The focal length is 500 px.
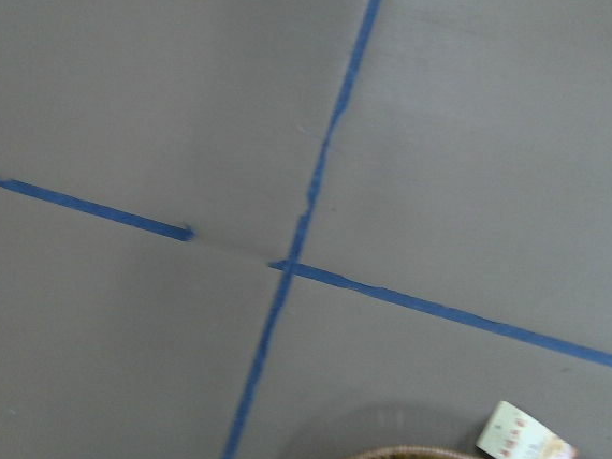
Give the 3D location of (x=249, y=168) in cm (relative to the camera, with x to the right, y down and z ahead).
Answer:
(-4.9, -5.2, 42.7)

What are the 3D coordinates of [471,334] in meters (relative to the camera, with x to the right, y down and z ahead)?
(0.137, 0.086, 0.415)

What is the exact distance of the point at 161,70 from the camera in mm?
435

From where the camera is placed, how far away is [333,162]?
16.85 inches

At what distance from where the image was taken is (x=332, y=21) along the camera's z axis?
0.440m

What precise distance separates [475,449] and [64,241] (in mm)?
381

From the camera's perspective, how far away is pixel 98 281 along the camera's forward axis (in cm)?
41.8

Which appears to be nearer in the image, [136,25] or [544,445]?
[544,445]

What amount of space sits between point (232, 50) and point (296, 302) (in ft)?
0.751

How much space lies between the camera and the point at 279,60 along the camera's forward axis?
43.6 cm

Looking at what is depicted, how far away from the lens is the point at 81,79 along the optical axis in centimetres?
43.4

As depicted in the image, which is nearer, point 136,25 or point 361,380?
point 361,380

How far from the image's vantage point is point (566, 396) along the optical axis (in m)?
0.410

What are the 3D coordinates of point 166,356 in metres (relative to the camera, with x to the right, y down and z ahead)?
(-0.116, 0.106, 0.412)

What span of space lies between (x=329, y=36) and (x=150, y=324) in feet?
0.963

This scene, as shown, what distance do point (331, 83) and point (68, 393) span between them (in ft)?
1.130

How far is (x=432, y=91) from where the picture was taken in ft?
1.425

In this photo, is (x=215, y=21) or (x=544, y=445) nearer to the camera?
(x=544, y=445)

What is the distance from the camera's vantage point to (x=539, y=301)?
0.418 metres

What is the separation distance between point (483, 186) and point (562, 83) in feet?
0.382

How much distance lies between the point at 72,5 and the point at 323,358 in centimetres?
38.5
